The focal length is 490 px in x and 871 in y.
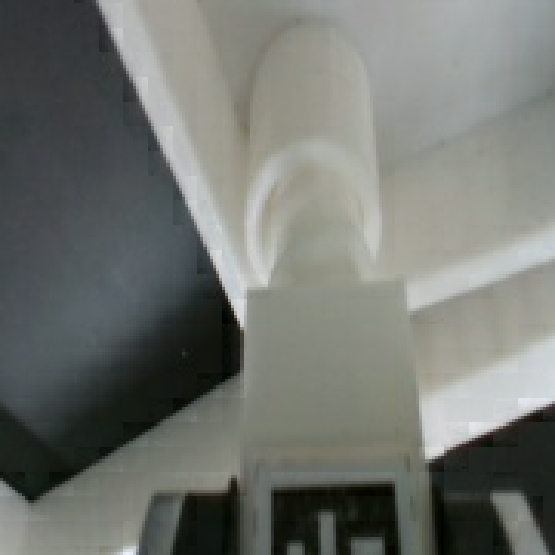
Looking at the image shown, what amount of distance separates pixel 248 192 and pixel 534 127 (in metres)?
0.08

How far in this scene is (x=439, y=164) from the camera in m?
0.13

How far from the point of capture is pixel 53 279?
0.18m

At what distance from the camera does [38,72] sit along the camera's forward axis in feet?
0.45

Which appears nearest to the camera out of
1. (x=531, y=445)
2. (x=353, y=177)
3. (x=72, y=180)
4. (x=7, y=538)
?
(x=353, y=177)

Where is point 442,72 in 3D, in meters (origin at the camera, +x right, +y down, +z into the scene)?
(0.043, -0.030, 0.126)

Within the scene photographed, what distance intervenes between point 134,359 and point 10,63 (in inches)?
3.14

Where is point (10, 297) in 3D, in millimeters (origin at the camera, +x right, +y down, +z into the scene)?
(-96, 4, 181)

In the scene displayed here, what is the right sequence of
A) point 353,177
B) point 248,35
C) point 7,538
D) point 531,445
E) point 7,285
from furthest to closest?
point 7,538 → point 531,445 → point 7,285 → point 248,35 → point 353,177

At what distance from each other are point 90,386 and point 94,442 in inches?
1.03

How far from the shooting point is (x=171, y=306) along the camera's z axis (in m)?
0.18

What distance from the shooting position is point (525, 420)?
0.680ft

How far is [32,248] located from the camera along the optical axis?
0.17 meters

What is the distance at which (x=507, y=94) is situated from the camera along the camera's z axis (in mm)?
128

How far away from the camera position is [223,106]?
124 mm

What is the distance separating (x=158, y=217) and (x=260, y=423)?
0.316 ft

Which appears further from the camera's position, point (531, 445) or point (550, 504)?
point (550, 504)

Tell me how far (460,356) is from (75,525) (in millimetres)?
175

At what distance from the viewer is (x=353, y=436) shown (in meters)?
0.07

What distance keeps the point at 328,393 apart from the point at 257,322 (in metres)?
0.01

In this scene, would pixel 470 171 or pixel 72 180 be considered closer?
pixel 470 171

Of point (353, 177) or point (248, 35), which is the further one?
point (248, 35)

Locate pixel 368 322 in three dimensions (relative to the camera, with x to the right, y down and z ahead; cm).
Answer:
(1.4, 0.4, 7.7)
